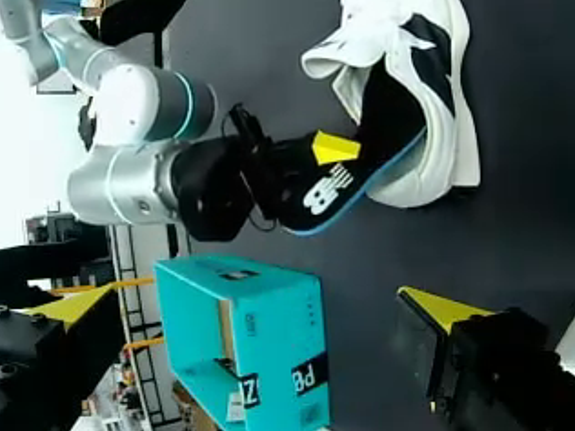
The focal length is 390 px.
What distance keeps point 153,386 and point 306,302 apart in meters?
3.468

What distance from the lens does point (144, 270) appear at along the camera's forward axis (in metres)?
3.285

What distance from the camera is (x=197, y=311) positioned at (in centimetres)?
89.8

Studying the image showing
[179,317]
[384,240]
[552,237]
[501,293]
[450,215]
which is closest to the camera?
[552,237]

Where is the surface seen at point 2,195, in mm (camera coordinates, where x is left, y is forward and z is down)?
(2266, 2473, -62)

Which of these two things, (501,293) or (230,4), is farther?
(230,4)

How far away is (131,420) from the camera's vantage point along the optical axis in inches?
112.24

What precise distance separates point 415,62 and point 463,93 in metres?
0.080

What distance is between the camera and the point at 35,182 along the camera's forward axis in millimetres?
2628

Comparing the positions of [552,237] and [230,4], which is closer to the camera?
[552,237]

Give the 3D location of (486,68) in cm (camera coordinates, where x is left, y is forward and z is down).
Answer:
(-20.0, 32.2, -13.5)

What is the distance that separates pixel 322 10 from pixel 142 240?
3.129 meters

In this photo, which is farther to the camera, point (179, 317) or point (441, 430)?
point (179, 317)

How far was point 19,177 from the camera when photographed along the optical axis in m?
2.547

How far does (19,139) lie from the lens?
252.9cm

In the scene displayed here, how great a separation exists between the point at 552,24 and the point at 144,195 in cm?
45.0

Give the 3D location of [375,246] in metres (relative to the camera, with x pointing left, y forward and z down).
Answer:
(-0.114, 0.490, 0.042)

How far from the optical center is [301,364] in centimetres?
57.6

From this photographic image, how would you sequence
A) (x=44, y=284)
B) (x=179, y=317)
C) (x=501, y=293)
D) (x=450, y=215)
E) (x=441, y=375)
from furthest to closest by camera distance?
(x=44, y=284)
(x=179, y=317)
(x=450, y=215)
(x=501, y=293)
(x=441, y=375)

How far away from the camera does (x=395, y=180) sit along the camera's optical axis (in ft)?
1.154

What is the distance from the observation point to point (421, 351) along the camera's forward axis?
0.087m

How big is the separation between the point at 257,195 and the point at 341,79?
13.7cm

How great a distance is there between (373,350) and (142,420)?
3.134 metres
